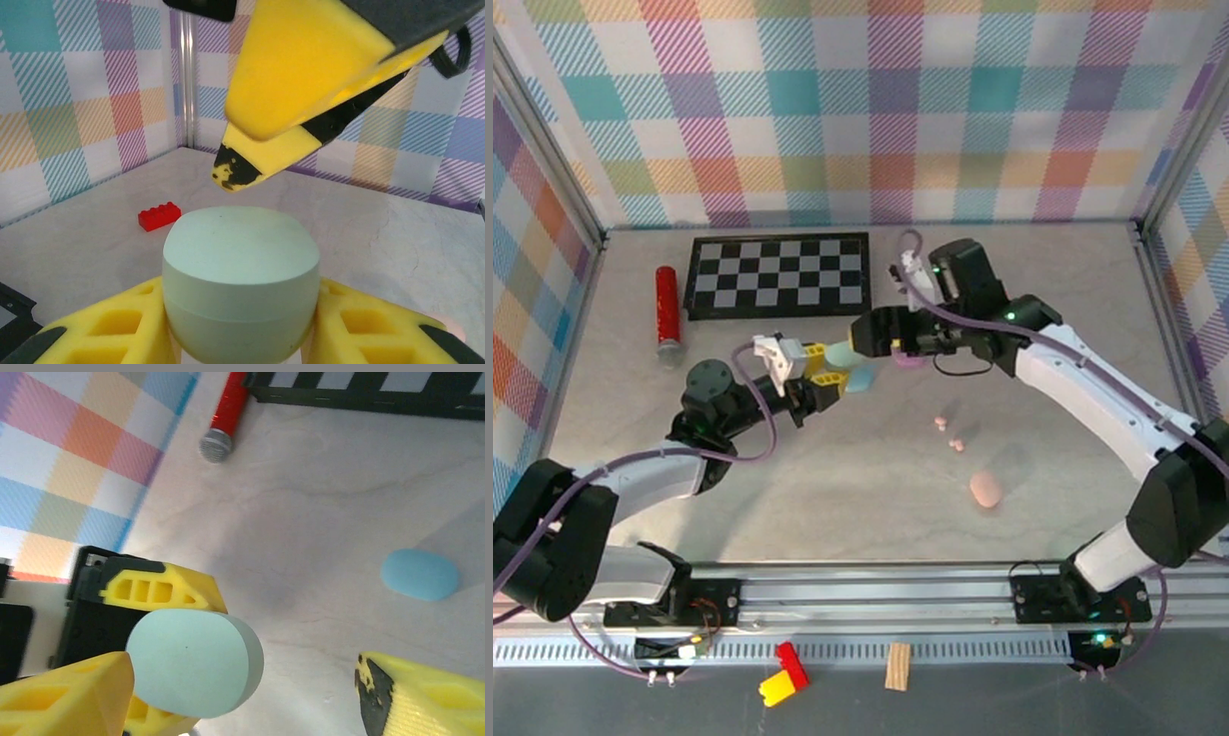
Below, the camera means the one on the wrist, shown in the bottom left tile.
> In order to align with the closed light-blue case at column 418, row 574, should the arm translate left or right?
Going by the photo, right.
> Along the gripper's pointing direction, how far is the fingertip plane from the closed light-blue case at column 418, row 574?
About 15.4 cm along the axis.
